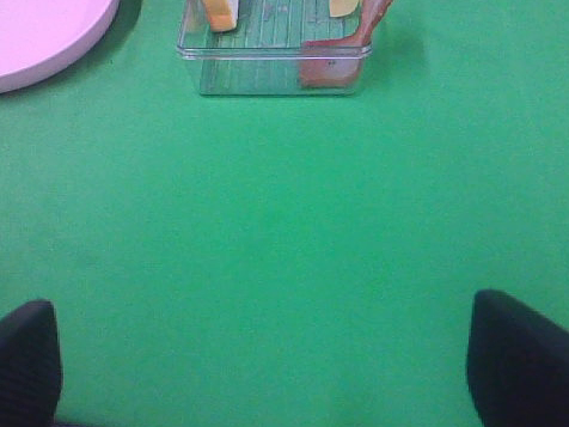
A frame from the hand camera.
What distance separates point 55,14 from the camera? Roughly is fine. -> around 0.48 m
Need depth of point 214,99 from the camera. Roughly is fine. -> around 0.43 m
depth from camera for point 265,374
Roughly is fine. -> around 0.33 m
